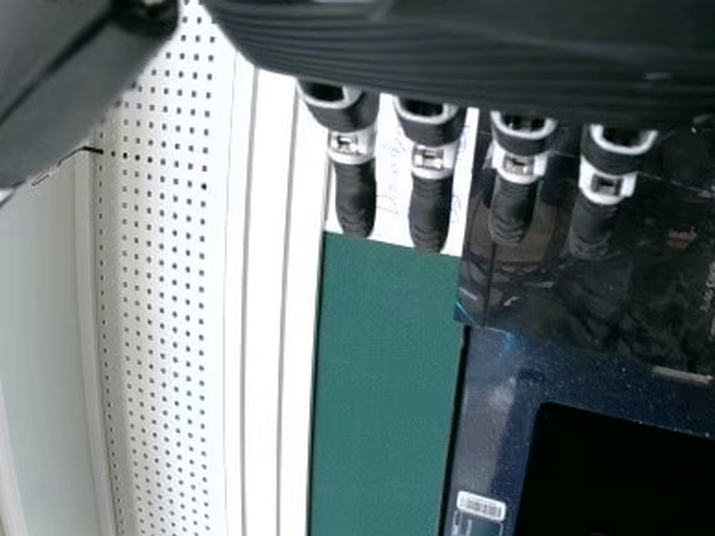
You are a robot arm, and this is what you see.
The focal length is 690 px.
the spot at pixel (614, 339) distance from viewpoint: 20.6 centimeters
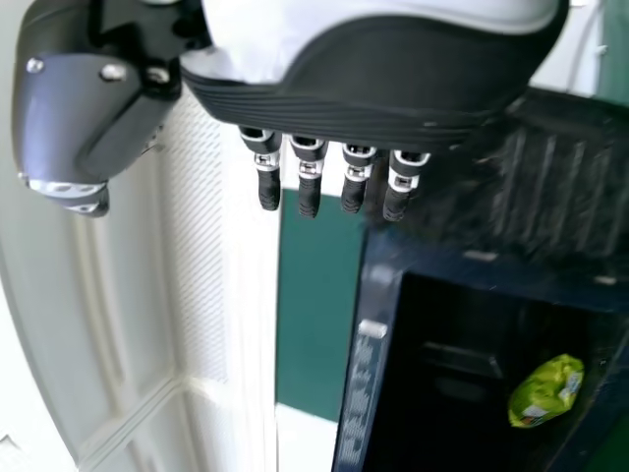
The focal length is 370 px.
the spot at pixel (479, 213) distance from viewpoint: 20.4 centimeters
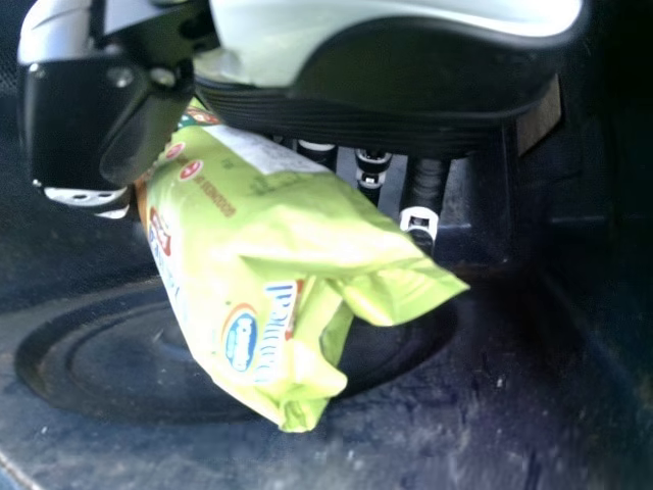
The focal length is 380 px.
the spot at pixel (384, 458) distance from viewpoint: 7.5 centimeters
